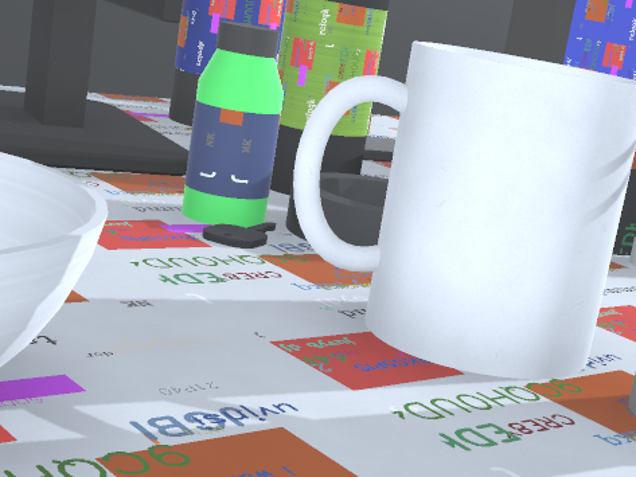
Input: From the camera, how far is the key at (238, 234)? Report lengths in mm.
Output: ~536 mm
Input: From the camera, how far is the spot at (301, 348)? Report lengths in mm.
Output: ~398 mm
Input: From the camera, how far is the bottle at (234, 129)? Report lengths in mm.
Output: ~553 mm
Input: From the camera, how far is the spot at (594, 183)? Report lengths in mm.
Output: ~390 mm
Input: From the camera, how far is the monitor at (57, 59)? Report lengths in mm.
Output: ~706 mm
